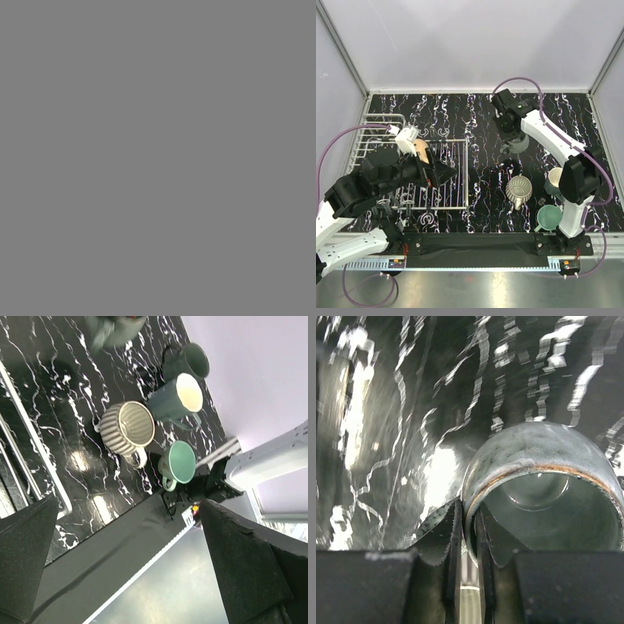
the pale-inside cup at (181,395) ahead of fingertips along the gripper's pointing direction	37 centimeters
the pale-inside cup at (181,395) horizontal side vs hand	right
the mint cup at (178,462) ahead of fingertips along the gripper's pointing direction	31 centimeters
